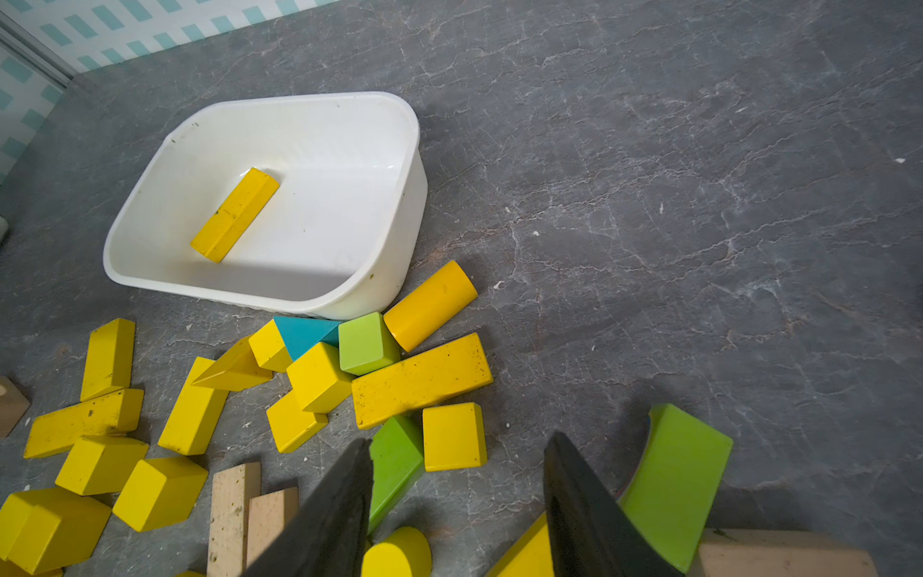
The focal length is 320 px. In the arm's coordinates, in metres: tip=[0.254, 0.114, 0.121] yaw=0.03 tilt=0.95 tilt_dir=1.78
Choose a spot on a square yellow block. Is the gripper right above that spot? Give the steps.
Square yellow block: pixel (453, 436)
Going straight down, the gripper lands at: (500, 458)
Error right in the picture ~ -0.021 m
Error up in the picture ~ 0.011 m
Picture right, in the arm's axes = (cos(yaw), sin(yaw)) = (cos(0.03), sin(0.03)) = (1.000, 0.030)
Picture up, in the arm's axes = (-sin(yaw), cos(yaw)) = (-0.030, 1.000)
Move = error right * picture right + error up * picture up = -0.021 * (1.000, 0.030) + 0.011 * (-0.030, 1.000) = (-0.021, 0.010) m
New position = tip + move = (0.254, 0.114) + (-0.021, 0.010) = (0.233, 0.124) m
Distance to move = sqrt((-0.021)**2 + 0.010**2) = 0.023 m
Lined up (within 0.02 m)? 0.023 >= 0.02, so no
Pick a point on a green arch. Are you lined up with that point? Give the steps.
Green arch: pixel (674, 479)
Going straight down, the gripper lands at: (500, 458)
Error right in the picture ~ 0.083 m
Error up in the picture ~ -0.006 m
Picture right, in the arm's axes = (cos(yaw), sin(yaw)) = (cos(0.03), sin(0.03)) = (1.000, 0.030)
Picture up, in the arm's axes = (-sin(yaw), cos(yaw)) = (-0.030, 1.000)
Move = error right * picture right + error up * picture up = 0.083 * (1.000, 0.030) + (-0.006) * (-0.030, 1.000) = (0.083, -0.004) m
New position = tip + move = (0.254, 0.114) + (0.083, -0.004) = (0.337, 0.110) m
Distance to move = sqrt(0.083**2 + (-0.004)**2) = 0.083 m
Lined up (within 0.02 m)? 0.083 >= 0.02, so no
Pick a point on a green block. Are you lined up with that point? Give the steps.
Green block: pixel (395, 460)
Going straight down, the gripper lands at: (500, 458)
Error right in the picture ~ -0.054 m
Error up in the picture ~ 0.000 m
Picture right, in the arm's axes = (cos(yaw), sin(yaw)) = (cos(0.03), sin(0.03)) = (1.000, 0.030)
Picture up, in the arm's axes = (-sin(yaw), cos(yaw)) = (-0.030, 1.000)
Move = error right * picture right + error up * picture up = -0.054 * (1.000, 0.030) + 0.000 * (-0.030, 1.000) = (-0.054, -0.002) m
New position = tip + move = (0.254, 0.114) + (-0.054, -0.002) = (0.200, 0.112) m
Distance to move = sqrt((-0.054)**2 + (-0.002)**2) = 0.054 m
Lined up (within 0.02 m)? 0.054 >= 0.02, so no
